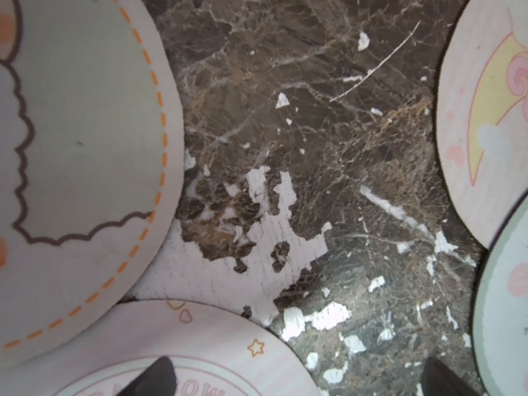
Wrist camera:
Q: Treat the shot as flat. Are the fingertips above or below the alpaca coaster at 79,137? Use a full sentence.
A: In the shot, the fingertips are below the alpaca coaster at 79,137.
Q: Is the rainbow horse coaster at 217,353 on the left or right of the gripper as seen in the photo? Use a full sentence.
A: From the hand's current position, the rainbow horse coaster at 217,353 is to the left.
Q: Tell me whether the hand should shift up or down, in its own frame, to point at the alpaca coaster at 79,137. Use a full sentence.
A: For pointing at the alpaca coaster at 79,137, the required vertical shift in the tool frame is up.
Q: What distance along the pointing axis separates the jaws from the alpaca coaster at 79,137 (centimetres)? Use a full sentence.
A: Moving straight along its axis, the tool tip reaches the level of the alpaca coaster at 79,137 after 4.4 centimeters.
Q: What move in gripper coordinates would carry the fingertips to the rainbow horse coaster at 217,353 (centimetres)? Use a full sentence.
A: In gripper coordinates, the offset from the fingertips to the rainbow horse coaster at 217,353 is 4.0 centimeters to the left, 2.0 centimeters down and 2.2 centimeters forward.
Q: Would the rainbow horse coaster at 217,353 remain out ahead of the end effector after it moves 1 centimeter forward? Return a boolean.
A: True
